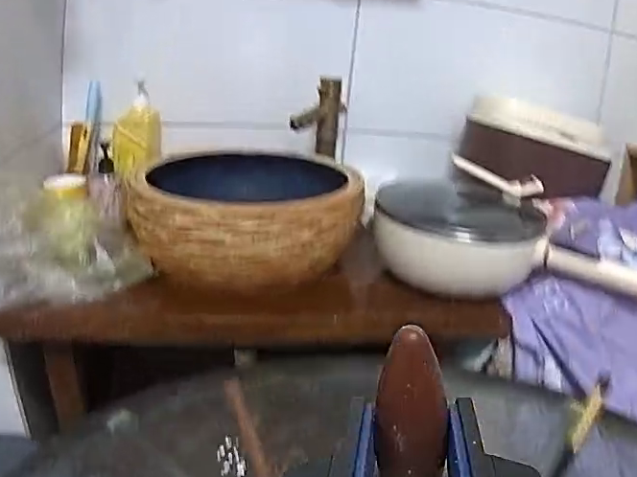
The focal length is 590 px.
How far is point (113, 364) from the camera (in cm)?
85.6
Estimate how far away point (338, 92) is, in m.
1.072
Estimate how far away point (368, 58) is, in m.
1.143
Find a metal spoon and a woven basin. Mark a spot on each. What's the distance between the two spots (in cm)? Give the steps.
Metal spoon: pixel (415, 412), depth ~ 11.2 cm
Woven basin: pixel (234, 221), depth ~ 76.1 cm
Difference across the image ~ 24.6 cm
Depth difference = 76.1 - 11.2 = 64.9 cm
Distance = sqrt(difference across the image**2 + depth difference**2) = sqrt(24.6**2 + 64.9**2) = 69.4 cm
